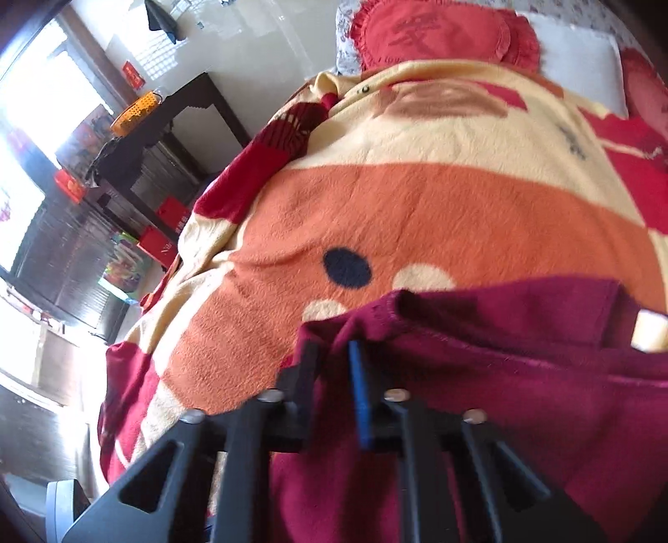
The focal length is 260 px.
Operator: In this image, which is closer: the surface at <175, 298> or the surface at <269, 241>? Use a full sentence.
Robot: Comparing the surface at <175, 298> with the surface at <269, 241>, the nearer to the camera is the surface at <269, 241>.
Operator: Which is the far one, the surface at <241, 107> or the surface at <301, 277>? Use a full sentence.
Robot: Between the surface at <301, 277> and the surface at <241, 107>, the one that lies farther from the camera is the surface at <241, 107>.
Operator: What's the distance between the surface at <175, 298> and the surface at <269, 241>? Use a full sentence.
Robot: The 3D distance between the surface at <175, 298> and the surface at <269, 241> comes to 13.9 centimeters.
